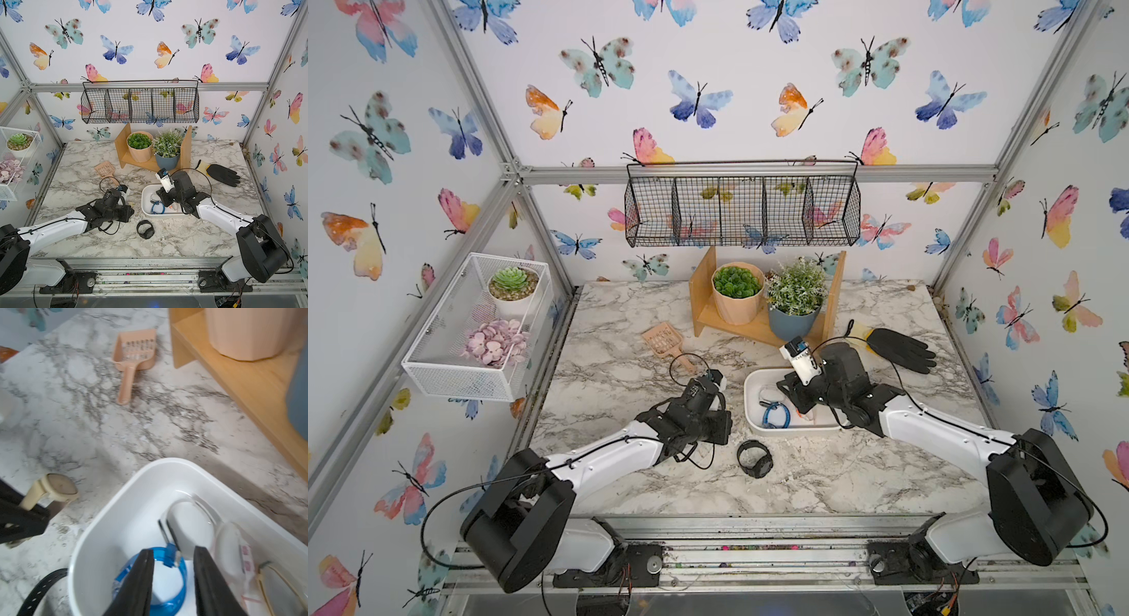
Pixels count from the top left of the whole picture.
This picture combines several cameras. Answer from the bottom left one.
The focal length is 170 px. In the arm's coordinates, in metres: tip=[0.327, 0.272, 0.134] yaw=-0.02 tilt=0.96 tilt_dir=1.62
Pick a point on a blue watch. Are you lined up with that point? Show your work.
Blue watch: pixel (183, 574)
Spot straight below the gripper: (177, 559)
Error right in the picture ≈ 0.005 m
Error up in the picture ≈ -0.012 m
Picture right, in the arm's axes = (cos(yaw), sin(yaw)) = (cos(-0.02), sin(-0.02)) = (1.000, -0.020)
Picture up, in the arm's axes = (-sin(yaw), cos(yaw)) = (0.020, 1.000)
Move = error right · picture right + error up · picture up = 0.005 · (1.000, -0.020) + (-0.012) · (0.020, 1.000) = (0.005, -0.012) m
New position = tip + move = (0.327, 0.272) + (0.005, -0.012) = (0.332, 0.260) m
Length of the move = √(0.005² + (-0.012)²) = 0.013 m
Lined up (within 0.02 m)? 0.013 < 0.02, so yes
